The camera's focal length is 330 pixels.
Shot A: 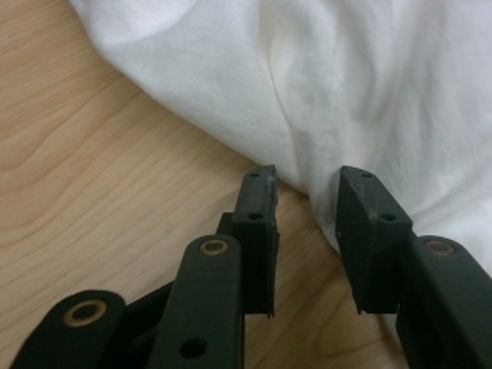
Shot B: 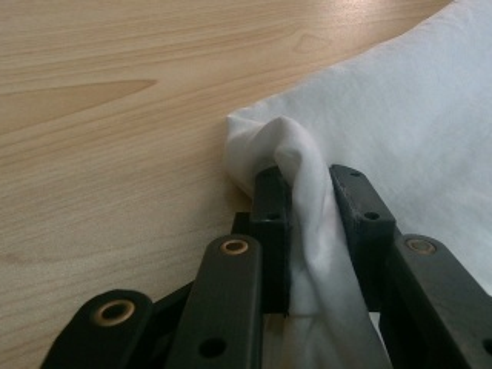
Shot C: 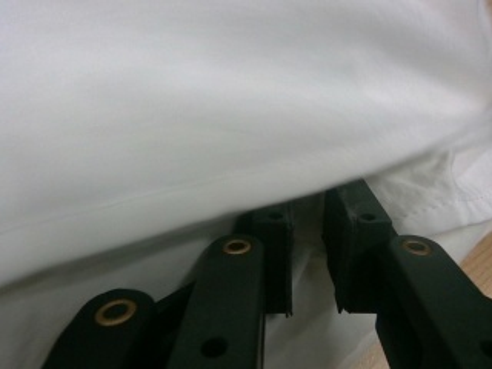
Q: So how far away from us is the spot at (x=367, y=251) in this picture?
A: Around 7.3 cm.
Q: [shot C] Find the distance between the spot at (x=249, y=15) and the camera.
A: Around 13.8 cm.
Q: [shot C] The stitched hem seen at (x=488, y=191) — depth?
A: Roughly 13.5 cm from the viewpoint.
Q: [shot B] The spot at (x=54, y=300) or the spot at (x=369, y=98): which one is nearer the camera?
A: the spot at (x=54, y=300)
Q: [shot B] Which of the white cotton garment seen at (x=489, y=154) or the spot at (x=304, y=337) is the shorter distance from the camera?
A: Going with the spot at (x=304, y=337).
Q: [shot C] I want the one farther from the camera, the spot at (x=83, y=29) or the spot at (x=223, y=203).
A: The spot at (x=83, y=29) is farther.
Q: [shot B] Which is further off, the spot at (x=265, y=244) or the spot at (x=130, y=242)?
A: The farther one is the spot at (x=130, y=242).
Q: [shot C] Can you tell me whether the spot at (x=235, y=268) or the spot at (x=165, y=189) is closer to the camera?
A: Going with the spot at (x=235, y=268).
